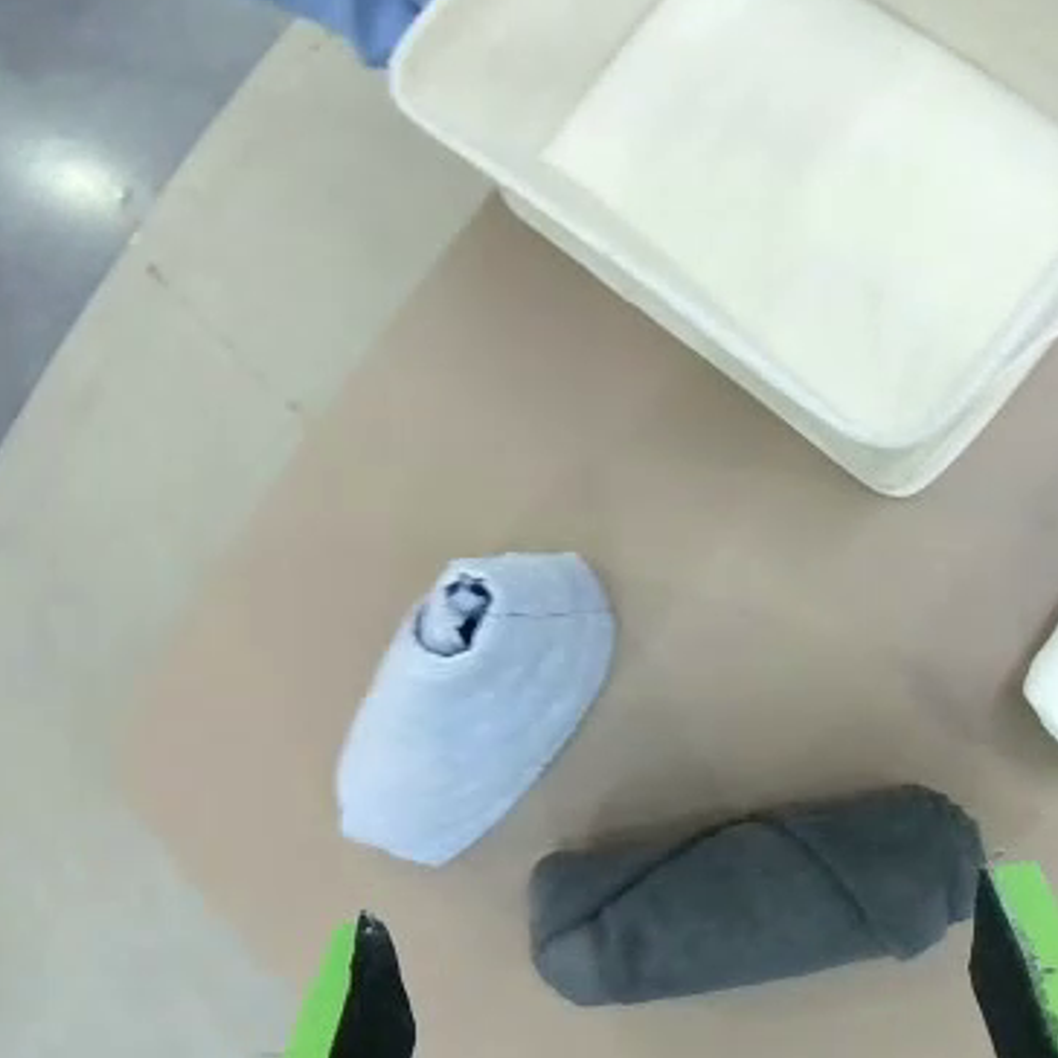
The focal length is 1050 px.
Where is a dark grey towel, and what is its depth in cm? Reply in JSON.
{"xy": [812, 887], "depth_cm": 43.8}
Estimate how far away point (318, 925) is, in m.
0.60
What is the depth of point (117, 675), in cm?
171.3
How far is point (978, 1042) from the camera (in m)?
0.48
